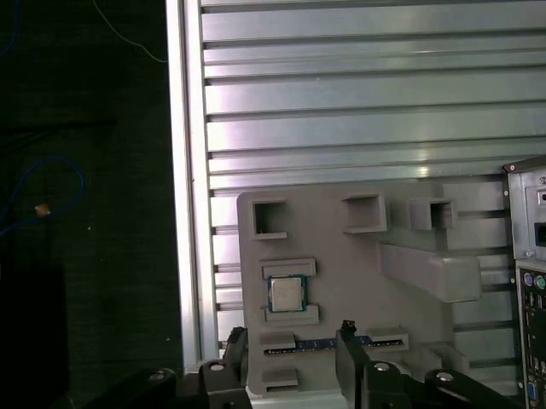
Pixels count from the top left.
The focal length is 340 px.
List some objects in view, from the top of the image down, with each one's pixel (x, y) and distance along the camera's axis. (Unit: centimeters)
CPU processor chip: [286, 293]; 33.6 cm
blue RAM stick: [304, 346]; 33.3 cm

